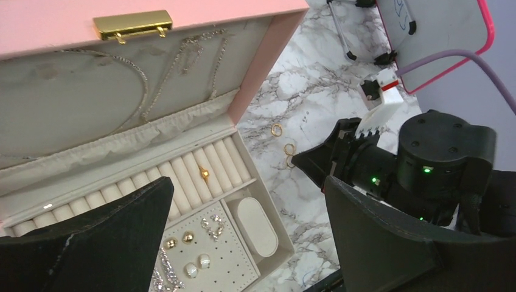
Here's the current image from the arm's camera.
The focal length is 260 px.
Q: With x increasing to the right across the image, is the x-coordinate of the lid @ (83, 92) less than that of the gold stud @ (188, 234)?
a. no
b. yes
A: b
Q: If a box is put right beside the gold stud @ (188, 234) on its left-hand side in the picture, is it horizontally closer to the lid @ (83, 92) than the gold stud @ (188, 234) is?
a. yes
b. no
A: a
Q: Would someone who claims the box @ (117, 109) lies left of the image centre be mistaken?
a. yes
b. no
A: b
